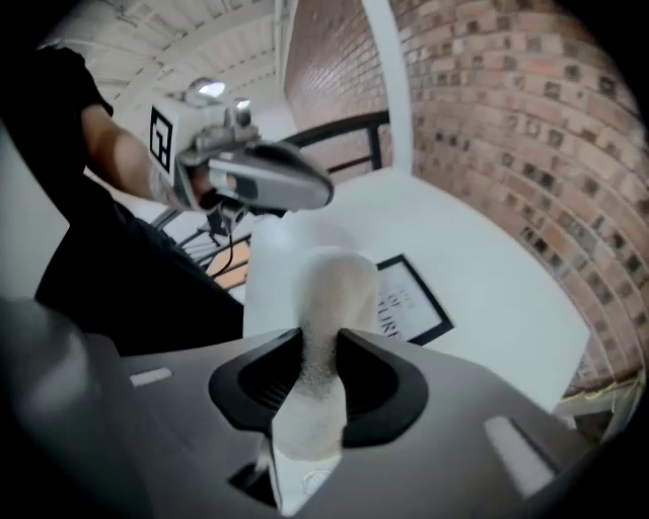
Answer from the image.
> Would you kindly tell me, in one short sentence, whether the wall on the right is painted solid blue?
No, the wall on the right is made of reddish bricks.
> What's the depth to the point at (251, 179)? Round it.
Maybe 0.11 m.
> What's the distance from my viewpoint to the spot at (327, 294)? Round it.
0.11 m from the camera.
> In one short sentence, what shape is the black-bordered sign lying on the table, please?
The black-bordered sign is rectangular.
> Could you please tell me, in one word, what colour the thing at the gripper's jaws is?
White
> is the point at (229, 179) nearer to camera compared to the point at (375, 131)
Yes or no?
Yes
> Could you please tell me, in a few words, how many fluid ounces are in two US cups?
16 US fluid ounces
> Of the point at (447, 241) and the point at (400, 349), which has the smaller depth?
The point at (400, 349) is the nearer one.
